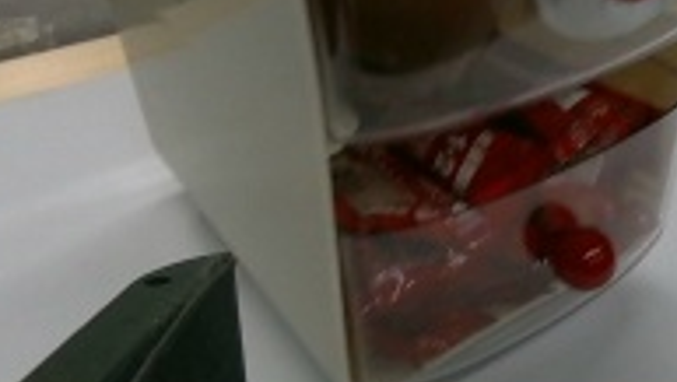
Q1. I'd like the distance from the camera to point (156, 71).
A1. about 0.262 metres

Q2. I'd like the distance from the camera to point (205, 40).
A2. about 0.198 metres

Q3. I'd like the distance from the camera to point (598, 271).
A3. about 0.188 metres

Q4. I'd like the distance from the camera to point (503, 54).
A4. about 0.157 metres

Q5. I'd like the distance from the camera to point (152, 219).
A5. about 0.319 metres

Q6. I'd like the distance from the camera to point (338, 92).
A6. about 0.152 metres

